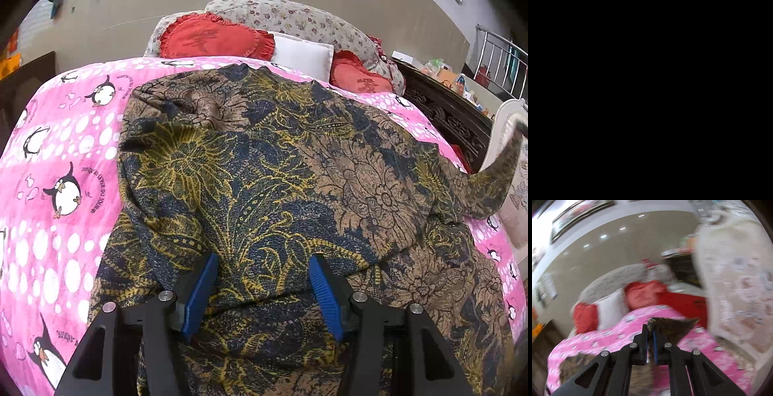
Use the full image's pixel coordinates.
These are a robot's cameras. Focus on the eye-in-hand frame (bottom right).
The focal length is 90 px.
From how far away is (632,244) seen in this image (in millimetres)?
1046

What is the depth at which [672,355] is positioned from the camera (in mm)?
65

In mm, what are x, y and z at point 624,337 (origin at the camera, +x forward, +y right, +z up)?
(415, -114, -169)

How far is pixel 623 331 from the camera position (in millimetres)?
463

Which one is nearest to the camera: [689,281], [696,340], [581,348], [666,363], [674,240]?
[666,363]

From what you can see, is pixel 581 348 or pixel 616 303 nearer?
pixel 581 348

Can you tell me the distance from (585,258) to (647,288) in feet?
3.287

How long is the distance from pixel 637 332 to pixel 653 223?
1.427m

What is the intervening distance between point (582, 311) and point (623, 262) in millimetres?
789

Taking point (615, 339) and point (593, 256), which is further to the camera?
point (593, 256)

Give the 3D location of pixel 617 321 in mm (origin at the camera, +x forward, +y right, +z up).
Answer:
(770, -271, -160)

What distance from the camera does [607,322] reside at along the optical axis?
0.749 metres

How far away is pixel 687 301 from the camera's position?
20.50 inches

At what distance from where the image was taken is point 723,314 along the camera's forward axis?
251 mm

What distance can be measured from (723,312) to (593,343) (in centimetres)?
67.0

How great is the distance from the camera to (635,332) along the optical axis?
0.410m

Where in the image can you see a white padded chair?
(735, 290)

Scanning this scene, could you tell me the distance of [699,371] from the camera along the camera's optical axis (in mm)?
47

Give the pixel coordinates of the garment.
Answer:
[672, 325]
